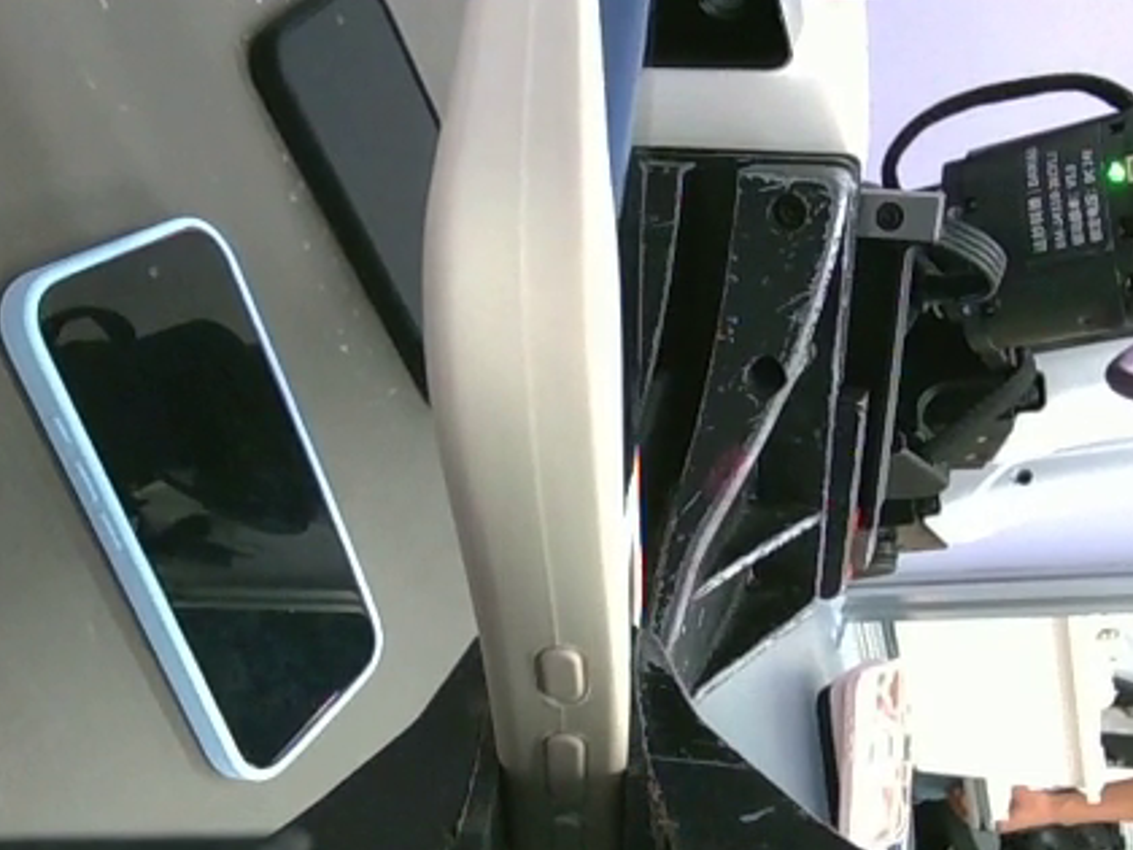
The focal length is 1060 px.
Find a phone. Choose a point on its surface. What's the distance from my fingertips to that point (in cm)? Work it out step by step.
Where the fingertips would meet: at (565, 658), depth ~ 14.9 cm
Phone: at (133, 338), depth ~ 27.2 cm
Ahead = object depth - fingertip depth = 27.2 - 14.9 = 12.3 cm
Right of the fingertips ~ -11.1 cm
Down from the fingertips ~ -6.7 cm
Total distance = sqrt(ahead**2 + right**2 + down**2) = sqrt(12.3**2 + (-11.1)**2 + (-6.7)**2) = 17.9 cm
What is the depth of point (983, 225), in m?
0.276
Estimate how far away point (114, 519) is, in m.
0.264
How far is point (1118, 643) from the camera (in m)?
1.331
